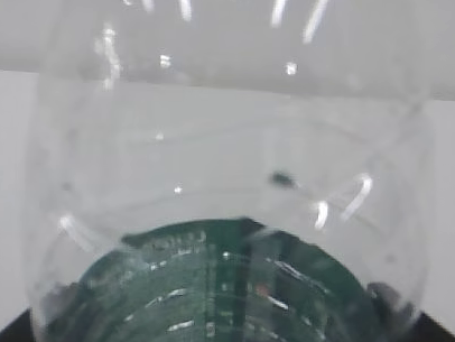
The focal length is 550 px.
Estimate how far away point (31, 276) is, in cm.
21.5
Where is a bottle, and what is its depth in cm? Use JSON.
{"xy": [254, 65], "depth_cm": 35.9}
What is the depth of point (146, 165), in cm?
28.5
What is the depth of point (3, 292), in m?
0.206
